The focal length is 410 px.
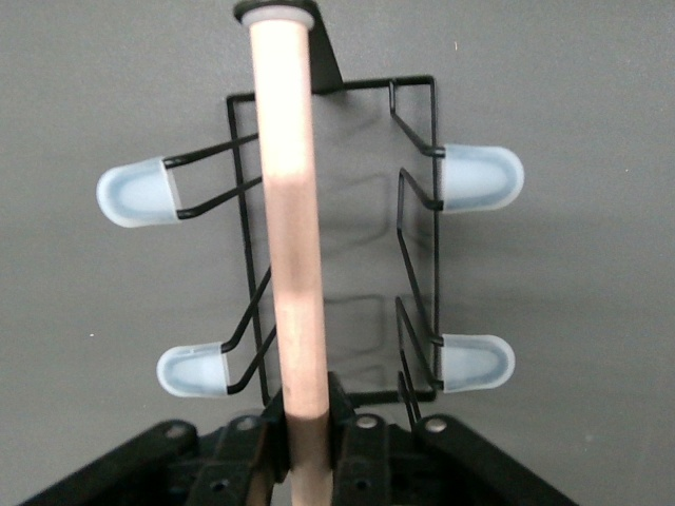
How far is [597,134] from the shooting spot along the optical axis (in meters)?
0.262

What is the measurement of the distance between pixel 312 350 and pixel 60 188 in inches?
10.62

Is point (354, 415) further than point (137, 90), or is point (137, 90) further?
point (137, 90)

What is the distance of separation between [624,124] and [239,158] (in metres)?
0.252

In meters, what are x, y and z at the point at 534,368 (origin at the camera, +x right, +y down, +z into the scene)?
(0.146, 0.084, 0.308)

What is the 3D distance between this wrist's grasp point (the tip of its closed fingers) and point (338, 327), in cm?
14.3

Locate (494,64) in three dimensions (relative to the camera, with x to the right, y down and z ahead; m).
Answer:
(0.096, -0.121, 0.255)

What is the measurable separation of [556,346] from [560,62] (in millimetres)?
195

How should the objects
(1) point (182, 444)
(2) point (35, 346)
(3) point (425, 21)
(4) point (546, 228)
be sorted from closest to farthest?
(1) point (182, 444) → (3) point (425, 21) → (4) point (546, 228) → (2) point (35, 346)

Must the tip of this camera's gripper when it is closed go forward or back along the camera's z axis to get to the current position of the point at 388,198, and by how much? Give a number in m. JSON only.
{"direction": "forward", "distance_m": 0.116}

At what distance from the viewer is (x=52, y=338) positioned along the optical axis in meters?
0.322

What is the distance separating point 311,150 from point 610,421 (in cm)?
34.2

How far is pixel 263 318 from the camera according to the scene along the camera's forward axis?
1.008 ft

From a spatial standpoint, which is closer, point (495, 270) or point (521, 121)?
point (521, 121)

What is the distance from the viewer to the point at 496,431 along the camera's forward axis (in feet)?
1.062

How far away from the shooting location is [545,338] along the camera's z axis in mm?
301

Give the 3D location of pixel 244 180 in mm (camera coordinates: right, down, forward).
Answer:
(-66, -53, 281)

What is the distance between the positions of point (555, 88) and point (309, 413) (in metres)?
0.251

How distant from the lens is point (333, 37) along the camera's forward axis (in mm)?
256

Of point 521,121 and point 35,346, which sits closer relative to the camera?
point 521,121

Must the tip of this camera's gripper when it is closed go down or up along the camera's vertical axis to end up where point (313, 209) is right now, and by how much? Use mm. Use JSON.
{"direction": "up", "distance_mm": 75}

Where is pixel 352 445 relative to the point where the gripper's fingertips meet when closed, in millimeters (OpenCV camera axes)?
(13, -14, -59)

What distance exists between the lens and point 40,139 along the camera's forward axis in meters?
0.281

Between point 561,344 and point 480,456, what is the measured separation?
0.238 metres

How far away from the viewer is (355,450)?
10.0 cm

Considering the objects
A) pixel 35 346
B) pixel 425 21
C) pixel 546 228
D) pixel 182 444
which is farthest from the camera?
pixel 35 346

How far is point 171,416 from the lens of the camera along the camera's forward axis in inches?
13.19
